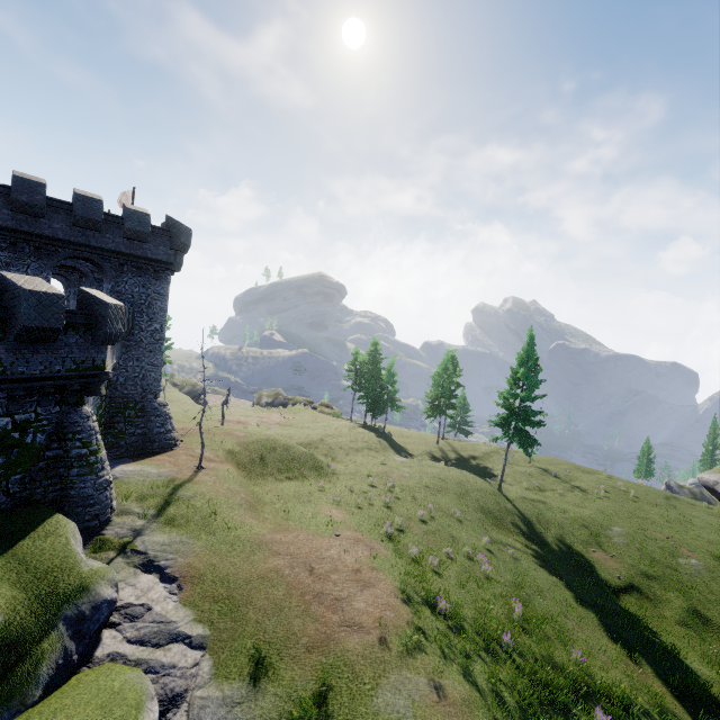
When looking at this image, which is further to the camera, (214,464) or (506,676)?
(214,464)

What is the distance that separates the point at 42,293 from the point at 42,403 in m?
4.43

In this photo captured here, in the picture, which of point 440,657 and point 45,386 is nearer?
point 440,657

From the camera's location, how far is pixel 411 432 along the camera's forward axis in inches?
2228

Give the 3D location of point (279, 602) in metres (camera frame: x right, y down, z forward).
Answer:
(-3.00, 9.05, 13.44)

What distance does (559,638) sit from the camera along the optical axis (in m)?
17.5

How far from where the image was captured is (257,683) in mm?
10758

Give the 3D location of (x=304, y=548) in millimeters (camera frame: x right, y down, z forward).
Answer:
(-2603, 8808, 16828)

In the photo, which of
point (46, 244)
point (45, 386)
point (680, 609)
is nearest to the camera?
point (45, 386)

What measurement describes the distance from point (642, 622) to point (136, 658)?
2664 centimetres

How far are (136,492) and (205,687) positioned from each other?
10.8 metres

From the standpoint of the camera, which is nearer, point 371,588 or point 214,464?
point 371,588

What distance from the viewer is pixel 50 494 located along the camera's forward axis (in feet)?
47.4

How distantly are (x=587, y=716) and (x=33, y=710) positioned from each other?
684 inches

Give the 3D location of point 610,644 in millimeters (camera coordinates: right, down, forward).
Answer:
(12842, 14573, 18469)

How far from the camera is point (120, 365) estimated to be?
23797 mm

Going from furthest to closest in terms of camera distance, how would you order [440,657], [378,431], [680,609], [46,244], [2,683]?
[378,431], [680,609], [46,244], [440,657], [2,683]

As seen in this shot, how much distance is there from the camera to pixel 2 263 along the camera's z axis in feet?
63.9

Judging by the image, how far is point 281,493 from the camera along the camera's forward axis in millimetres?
23875

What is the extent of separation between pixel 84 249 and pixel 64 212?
2107 millimetres

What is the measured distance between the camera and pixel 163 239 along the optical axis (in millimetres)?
24156

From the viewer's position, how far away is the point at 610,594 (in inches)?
874

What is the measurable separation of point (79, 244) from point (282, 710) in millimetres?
24634
